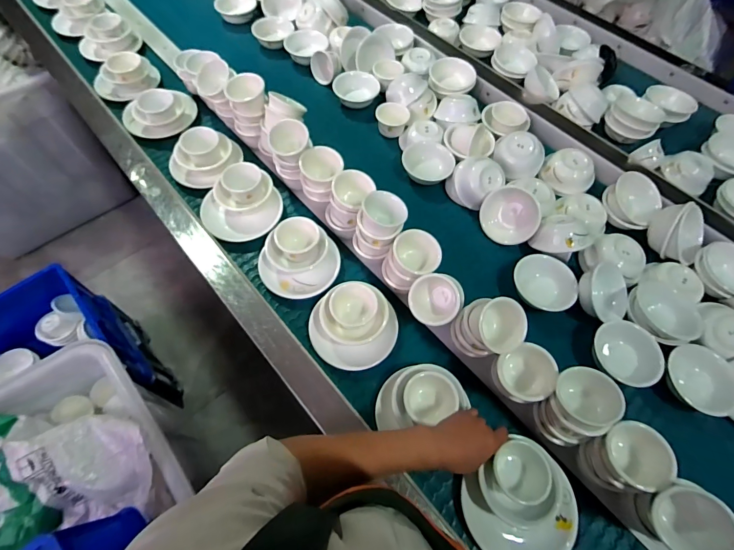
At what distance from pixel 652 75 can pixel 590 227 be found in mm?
587

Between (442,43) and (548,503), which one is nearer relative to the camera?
(548,503)

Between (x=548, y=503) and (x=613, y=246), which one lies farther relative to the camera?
(x=613, y=246)

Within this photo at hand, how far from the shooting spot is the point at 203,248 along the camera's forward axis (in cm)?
65.7

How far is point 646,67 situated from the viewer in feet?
3.202

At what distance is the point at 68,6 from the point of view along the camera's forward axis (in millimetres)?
955

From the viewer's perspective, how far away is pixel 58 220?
1.546 meters

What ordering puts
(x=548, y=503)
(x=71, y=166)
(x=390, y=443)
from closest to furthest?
(x=390, y=443) < (x=548, y=503) < (x=71, y=166)

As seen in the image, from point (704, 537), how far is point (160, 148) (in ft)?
3.672

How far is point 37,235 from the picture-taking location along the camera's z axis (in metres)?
1.535

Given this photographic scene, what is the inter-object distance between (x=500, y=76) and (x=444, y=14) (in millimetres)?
281

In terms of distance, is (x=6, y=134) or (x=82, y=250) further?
(x=82, y=250)

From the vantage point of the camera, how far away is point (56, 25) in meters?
0.988

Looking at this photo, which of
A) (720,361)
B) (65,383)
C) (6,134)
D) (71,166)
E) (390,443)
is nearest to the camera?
(390,443)

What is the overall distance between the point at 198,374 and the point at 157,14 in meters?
1.181

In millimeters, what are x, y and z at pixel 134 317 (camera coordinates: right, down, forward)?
(-933, 171, 1466)

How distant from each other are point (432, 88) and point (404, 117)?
4.56 inches

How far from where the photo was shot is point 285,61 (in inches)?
38.17

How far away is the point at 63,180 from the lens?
4.787 feet

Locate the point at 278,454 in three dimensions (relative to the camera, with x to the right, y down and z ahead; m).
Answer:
(-0.091, 0.183, 0.375)

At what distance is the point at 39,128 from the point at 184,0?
71.8 cm

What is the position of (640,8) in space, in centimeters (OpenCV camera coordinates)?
(88.6, -86.2, 118.3)

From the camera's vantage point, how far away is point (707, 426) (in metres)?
0.582
